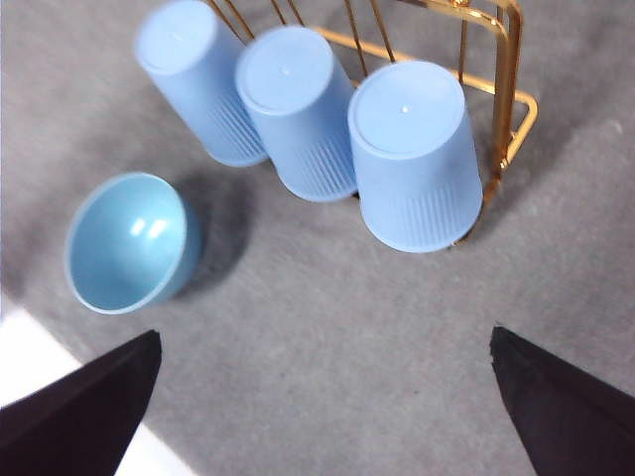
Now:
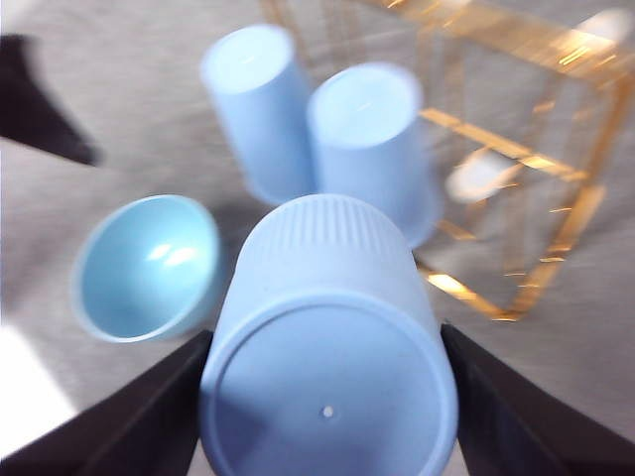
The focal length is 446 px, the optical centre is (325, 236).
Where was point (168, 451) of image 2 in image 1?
on the gripper
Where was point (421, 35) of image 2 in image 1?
out of view
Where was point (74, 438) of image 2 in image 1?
on the gripper
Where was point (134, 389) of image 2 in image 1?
on the gripper
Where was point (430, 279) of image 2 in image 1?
hidden
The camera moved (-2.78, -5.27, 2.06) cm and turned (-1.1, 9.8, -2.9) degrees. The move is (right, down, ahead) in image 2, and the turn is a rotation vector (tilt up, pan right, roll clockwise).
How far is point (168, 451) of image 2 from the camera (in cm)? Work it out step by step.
Same point in image 1: it moves with the camera, so can't triangulate
Estimated depth: about 9.2 cm
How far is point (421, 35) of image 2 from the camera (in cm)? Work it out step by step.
Same point in image 1: out of view, so can't triangulate
Estimated depth: about 37.2 cm
